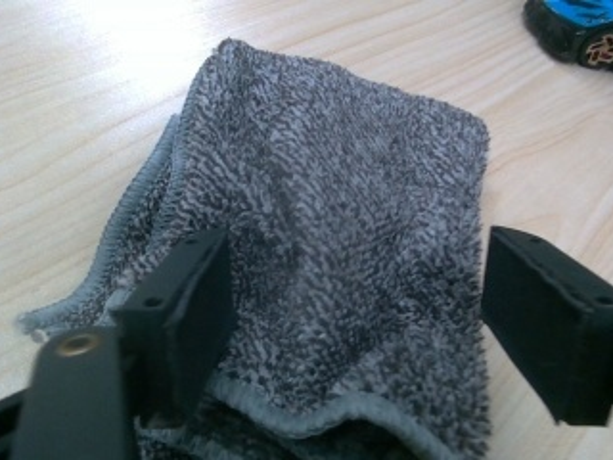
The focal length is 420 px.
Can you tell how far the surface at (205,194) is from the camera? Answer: 9.3 centimeters
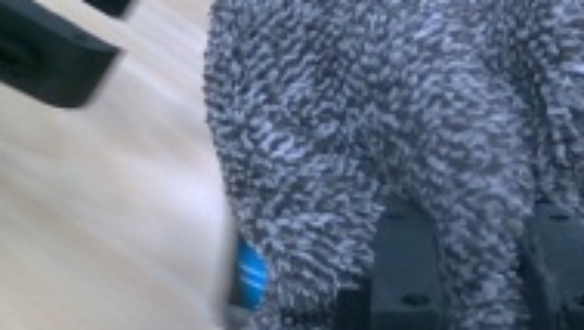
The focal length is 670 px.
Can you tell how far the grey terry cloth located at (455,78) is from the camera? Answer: 11.3 centimeters
